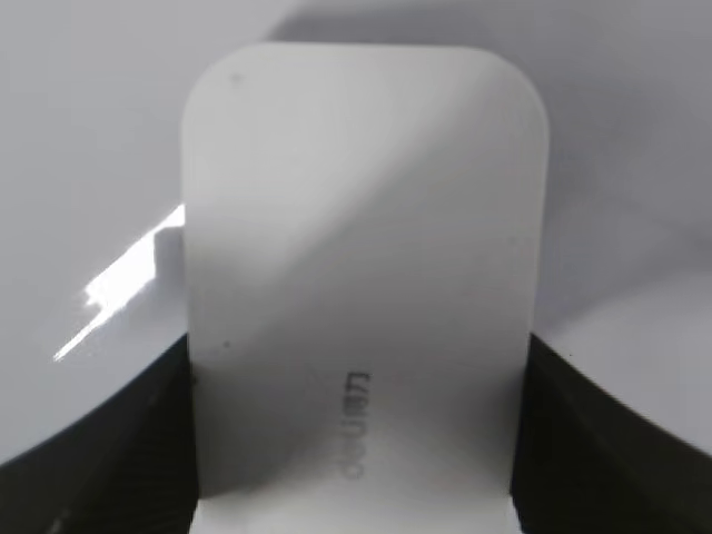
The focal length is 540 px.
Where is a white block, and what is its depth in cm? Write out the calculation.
Position in the image: (362, 279)
Opposite edges: (188, 288), (535, 288)
Apparent size = 535 - 188 = 347 px
Real size ≈ 6.1 cm
Distance = focal length × real size / apparent size = 540 × 6.1 / 347 = 9.5 cm
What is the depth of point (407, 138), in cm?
9.1
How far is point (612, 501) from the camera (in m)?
0.07
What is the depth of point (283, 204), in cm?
9.3
